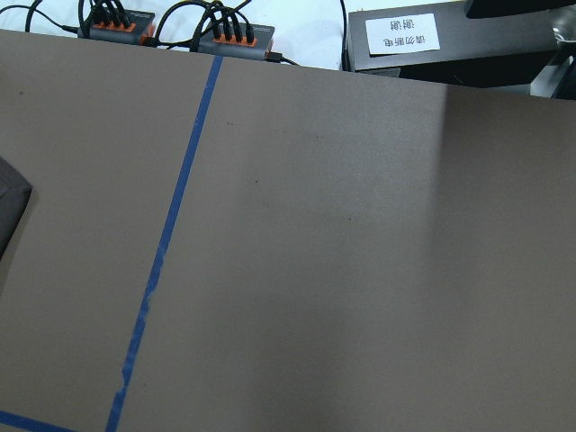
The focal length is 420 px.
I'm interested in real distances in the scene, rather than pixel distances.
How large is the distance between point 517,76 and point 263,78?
1.032 ft

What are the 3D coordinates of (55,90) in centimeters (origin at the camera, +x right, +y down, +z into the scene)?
(-26.5, -14.1, 47.0)

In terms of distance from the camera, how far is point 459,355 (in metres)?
0.36

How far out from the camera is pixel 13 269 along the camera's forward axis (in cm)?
41.9

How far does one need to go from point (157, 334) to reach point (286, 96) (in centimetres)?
27.1

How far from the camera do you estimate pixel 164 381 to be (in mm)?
378

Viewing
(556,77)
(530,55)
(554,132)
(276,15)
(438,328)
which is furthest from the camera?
(276,15)

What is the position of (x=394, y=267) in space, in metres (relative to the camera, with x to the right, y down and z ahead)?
(0.098, 0.049, 0.387)

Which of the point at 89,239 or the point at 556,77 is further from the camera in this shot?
the point at 556,77

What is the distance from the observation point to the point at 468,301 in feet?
1.23

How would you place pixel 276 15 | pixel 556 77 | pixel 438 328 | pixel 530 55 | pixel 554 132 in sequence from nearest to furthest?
pixel 438 328 → pixel 554 132 → pixel 530 55 → pixel 556 77 → pixel 276 15

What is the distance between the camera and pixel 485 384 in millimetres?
355

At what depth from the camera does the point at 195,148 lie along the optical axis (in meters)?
0.44

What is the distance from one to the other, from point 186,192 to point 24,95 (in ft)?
0.76

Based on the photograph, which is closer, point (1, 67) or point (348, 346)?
point (348, 346)

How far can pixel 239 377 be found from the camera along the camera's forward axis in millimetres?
373

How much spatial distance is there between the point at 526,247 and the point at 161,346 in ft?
1.14

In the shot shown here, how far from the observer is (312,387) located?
366 mm

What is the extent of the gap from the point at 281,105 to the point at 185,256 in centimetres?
18.4

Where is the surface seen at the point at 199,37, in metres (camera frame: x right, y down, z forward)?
(-0.109, -0.215, 0.505)

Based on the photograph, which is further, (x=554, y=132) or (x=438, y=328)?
(x=554, y=132)

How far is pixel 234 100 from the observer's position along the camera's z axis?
1.463ft

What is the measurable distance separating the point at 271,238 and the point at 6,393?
287 mm
